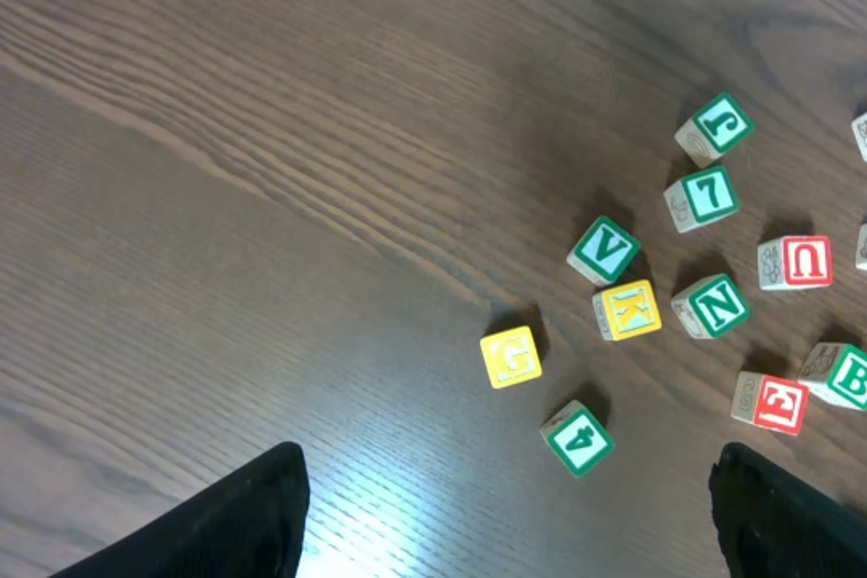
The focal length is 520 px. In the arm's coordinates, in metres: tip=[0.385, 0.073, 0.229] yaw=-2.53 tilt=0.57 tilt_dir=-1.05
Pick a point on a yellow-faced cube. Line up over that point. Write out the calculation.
Yellow-faced cube: at (508, 350)
Going straight down, the gripper lands at: (482, 383)
Error right in the picture ≈ 0.015 m
Error up in the picture ≈ 0.021 m
Picture right, in the arm's axes = (cos(yaw), sin(yaw)) = (cos(-2.53), sin(-2.53)) = (-0.819, -0.574)
Picture up, in the arm's axes = (-sin(yaw), cos(yaw)) = (0.574, -0.819)
Move = error right · picture right + error up · picture up = 0.015 · (-0.819, -0.574) + 0.021 · (0.574, -0.819) = (0.000, -0.026) m
Goal = tip + move = (0.385, 0.073) + (0.000, -0.026) = (0.385, 0.047) m
Length of the move = √(0.000² + (-0.026)²) = 0.026 m
Already lined up (within 0.02 m)? 0.026 ≥ 0.02, so no
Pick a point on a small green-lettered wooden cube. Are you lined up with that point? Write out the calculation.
Small green-lettered wooden cube: at (578, 440)
Going straight down, the gripper lands at: (482, 383)
Error right in the picture ≈ 0.056 m
Error up in the picture ≈ -0.030 m
Picture right, in the arm's axes = (cos(yaw), sin(yaw)) = (cos(-2.53), sin(-2.53)) = (-0.819, -0.574)
Picture up, in the arm's axes = (-sin(yaw), cos(yaw)) = (0.574, -0.819)
Move = error right · picture right + error up · picture up = 0.056 · (-0.819, -0.574) + (-0.030) · (0.574, -0.819) = (-0.063, -0.008) m
Goal = tip + move = (0.385, 0.073) + (-0.063, -0.008) = (0.322, 0.065) m
Length of the move = √((-0.063)² + (-0.008)²) = 0.064 m
Lined up (within 0.02 m)? 0.064 ≥ 0.02, so no
